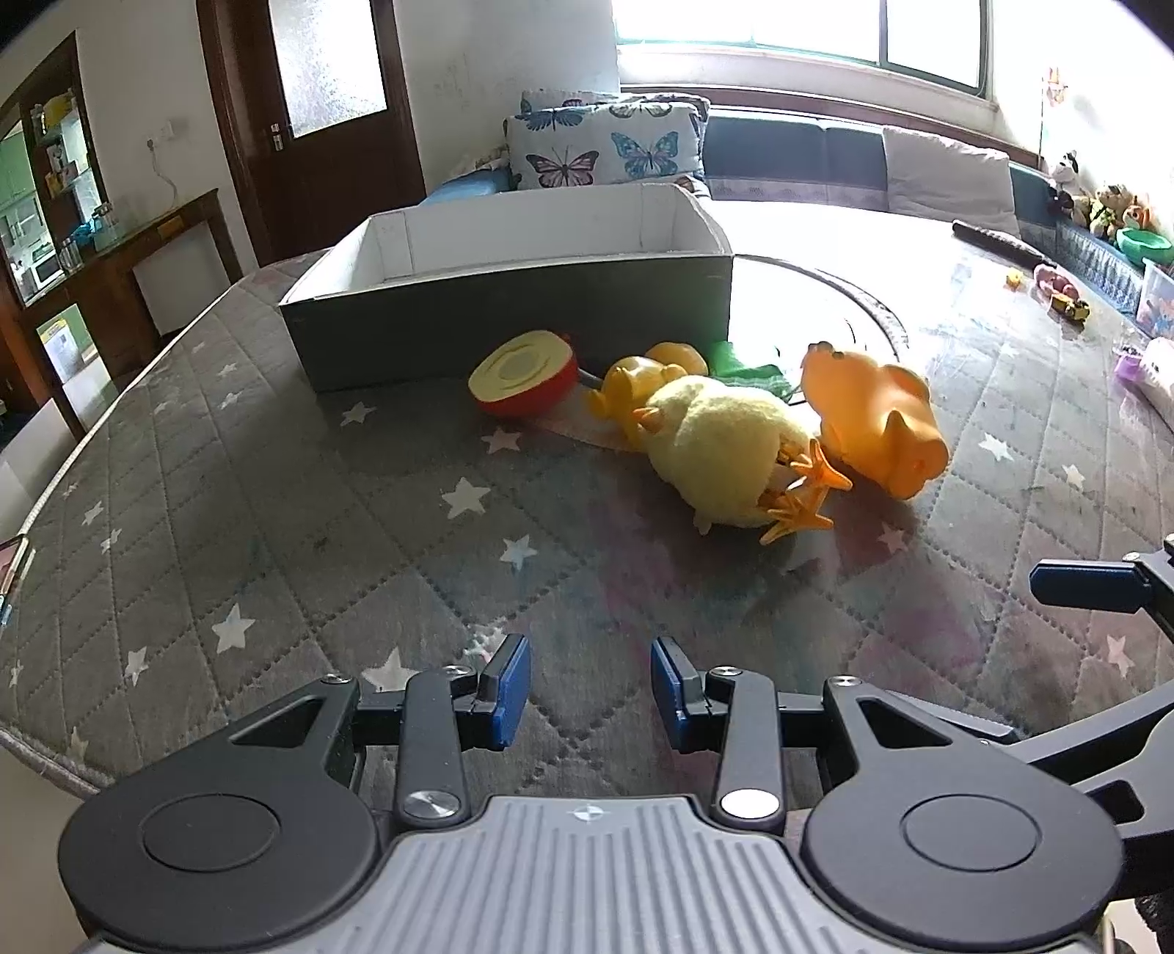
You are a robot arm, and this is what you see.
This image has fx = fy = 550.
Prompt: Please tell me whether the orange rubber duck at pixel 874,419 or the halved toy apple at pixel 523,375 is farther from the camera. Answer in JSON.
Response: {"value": "halved toy apple"}

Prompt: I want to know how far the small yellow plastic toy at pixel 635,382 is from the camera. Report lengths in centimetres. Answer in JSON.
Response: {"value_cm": 23.7}

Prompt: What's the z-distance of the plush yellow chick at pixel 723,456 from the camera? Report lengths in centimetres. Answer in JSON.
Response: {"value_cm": 19.2}

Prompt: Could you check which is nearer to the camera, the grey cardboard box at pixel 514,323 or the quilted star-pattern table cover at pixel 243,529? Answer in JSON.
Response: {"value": "quilted star-pattern table cover"}

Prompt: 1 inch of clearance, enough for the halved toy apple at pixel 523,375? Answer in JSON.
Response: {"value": false}

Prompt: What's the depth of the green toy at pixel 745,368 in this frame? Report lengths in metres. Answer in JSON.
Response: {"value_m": 0.263}

